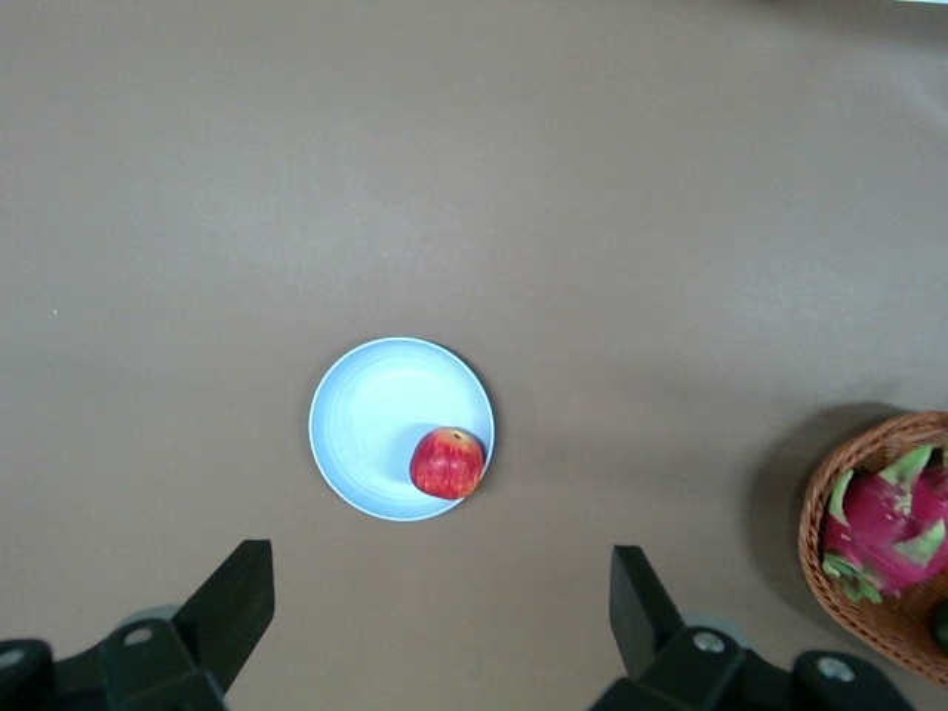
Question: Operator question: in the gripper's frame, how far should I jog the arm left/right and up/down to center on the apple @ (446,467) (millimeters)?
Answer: The in-plane displacement from the gripper axis to the apple @ (446,467) amounts to 22 millimeters left and 77 millimeters down.

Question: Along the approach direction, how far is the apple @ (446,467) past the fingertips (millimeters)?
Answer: The apple @ (446,467) lies ahead of the gripper tips, along the gripper axis, by 397 millimeters.

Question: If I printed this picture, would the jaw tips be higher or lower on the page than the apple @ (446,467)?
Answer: The jaw tips are lower in the picture.

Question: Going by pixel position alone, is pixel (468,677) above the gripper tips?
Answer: No.

